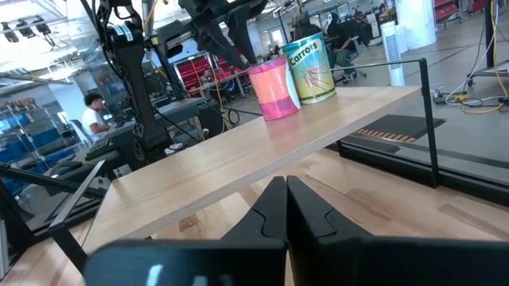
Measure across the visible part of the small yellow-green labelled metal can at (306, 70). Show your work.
Real size: about 6.2 cm
Opposite edges: (293, 75), (328, 64)
Size in the image = sqrt((328 - 293)^2 + (75 - 64)^2) = 37 px
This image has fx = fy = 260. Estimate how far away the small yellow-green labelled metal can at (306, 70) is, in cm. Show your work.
Depth = focal length * real size / size in the image = 260 * 6.2 / 37 = 43.6 cm
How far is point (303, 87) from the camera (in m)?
0.42
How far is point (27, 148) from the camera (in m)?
3.35
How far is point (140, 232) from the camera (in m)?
0.23
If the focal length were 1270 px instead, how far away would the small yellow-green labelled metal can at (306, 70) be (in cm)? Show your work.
Depth = focal length * real size / size in the image = 1270 * 6.2 / 37 = 212.8 cm
